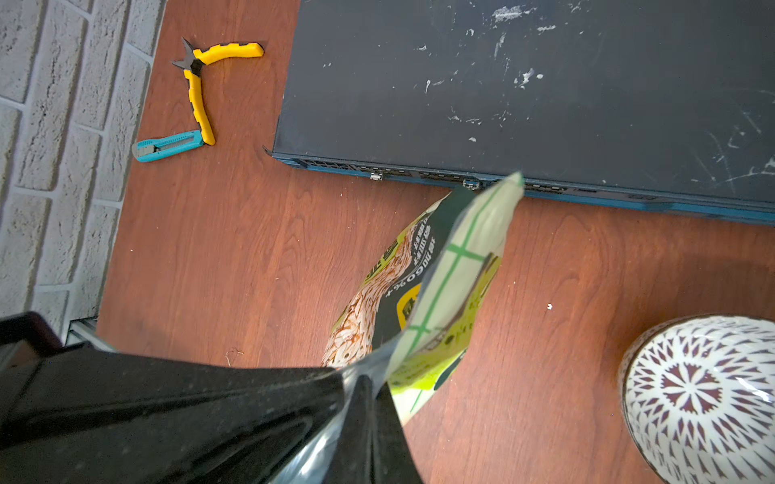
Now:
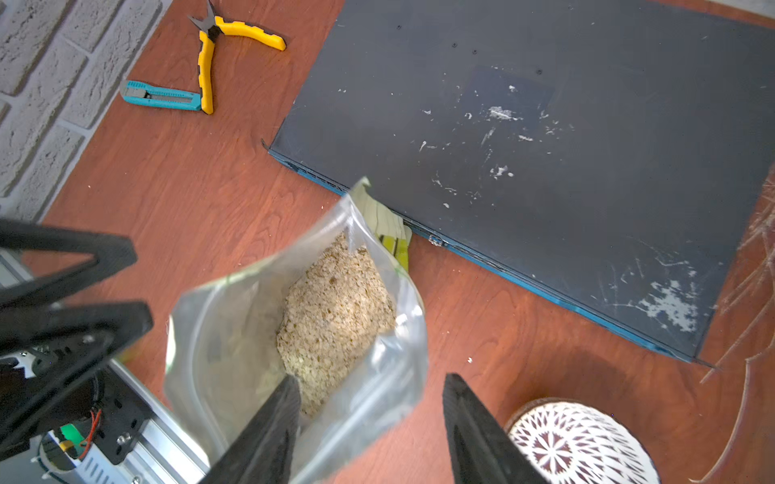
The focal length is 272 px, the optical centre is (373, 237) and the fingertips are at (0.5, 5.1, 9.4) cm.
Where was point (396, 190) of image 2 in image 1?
[412, 145]
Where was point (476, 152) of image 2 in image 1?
[491, 67]
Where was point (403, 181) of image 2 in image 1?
[417, 132]
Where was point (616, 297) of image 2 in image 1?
[728, 169]
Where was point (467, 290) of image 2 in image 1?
[524, 229]
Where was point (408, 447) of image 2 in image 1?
[503, 422]
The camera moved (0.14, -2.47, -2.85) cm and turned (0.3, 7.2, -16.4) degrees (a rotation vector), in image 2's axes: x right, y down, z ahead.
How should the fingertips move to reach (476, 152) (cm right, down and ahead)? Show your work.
In image 1: (491, 67)
Lens distortion: small, but non-square pixels can throw off triangulation
Depth ~ 28.4 cm
Right of the camera ~ 10.8 cm
Down from the camera ~ -8.3 cm
From the fingertips = (right, down, depth) - fingertips = (10.8, -8.3, 28.4) - (0.5, 5.1, 9.4) = (10.3, -13.4, 19.0) cm
Between the fingers? no
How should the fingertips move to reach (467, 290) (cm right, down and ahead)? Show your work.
In image 1: (524, 229)
Lens distortion: small, but non-square pixels can throw off triangulation
Depth ~ 30.4 cm
Right of the camera ~ 10.5 cm
Down from the camera ~ 5.5 cm
From the fingertips = (right, down, depth) - fingertips = (10.5, 5.5, 30.4) - (0.5, 5.1, 9.4) = (10.0, 0.4, 21.0) cm
Between the fingers? no
